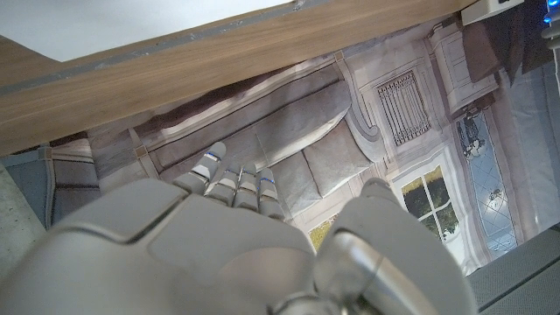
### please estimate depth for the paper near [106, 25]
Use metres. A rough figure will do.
0.19 metres

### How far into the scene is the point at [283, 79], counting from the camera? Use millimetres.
547 millimetres

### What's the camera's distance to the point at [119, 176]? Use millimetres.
484 millimetres

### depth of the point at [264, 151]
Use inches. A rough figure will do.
22 inches

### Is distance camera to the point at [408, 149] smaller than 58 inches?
yes

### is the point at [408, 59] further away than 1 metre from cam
no

